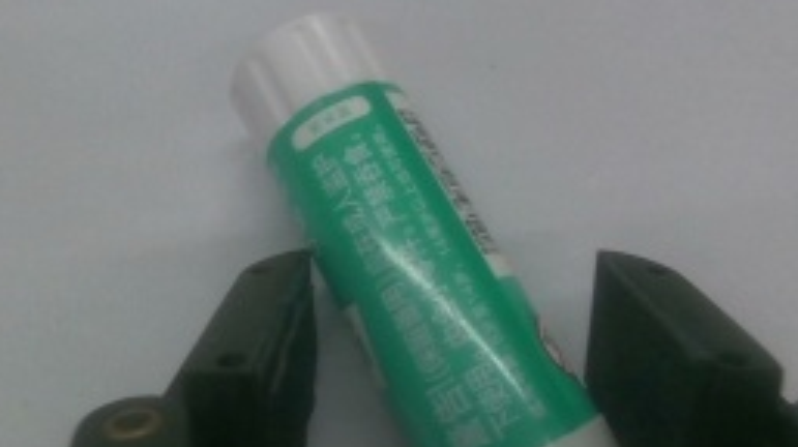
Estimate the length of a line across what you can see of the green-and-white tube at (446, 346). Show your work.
Physical span ≈ 2.2 cm
Endpoints: (383, 380), (529, 304)
Apparent span = √((529 − 383)² + (380 − 304)²) = 165 px
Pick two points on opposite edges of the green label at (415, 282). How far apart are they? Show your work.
Physical span ≈ 2.1 cm
Endpoints: (353, 317), (489, 242)
Apparent span = √((489 − 353)² + (317 − 242)²) = 155 px
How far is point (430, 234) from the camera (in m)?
0.091
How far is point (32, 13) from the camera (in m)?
0.128
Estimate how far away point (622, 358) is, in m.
0.082
